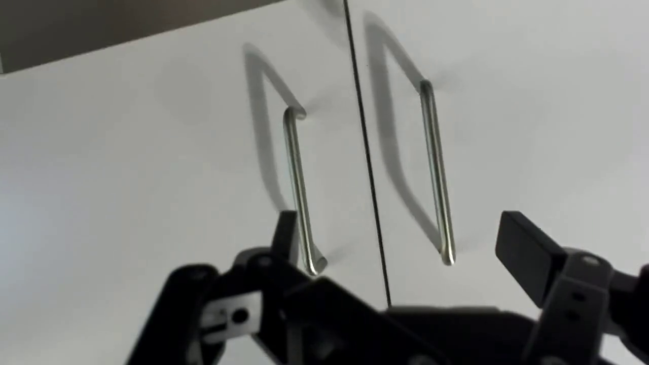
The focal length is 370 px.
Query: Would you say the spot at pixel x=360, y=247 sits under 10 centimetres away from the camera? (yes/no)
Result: no
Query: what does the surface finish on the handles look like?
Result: They have a plain, silvery metallic finish.
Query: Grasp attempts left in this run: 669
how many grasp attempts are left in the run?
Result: 669 grasp attempts
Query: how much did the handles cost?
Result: can't tell from the photo
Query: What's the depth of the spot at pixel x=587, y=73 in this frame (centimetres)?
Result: 22.9 centimetres
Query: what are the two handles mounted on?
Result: white cabinet doors
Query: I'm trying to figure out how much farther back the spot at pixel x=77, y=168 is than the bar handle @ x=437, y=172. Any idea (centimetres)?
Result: 6.2 centimetres
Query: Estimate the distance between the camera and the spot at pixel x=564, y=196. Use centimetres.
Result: 23.7 centimetres
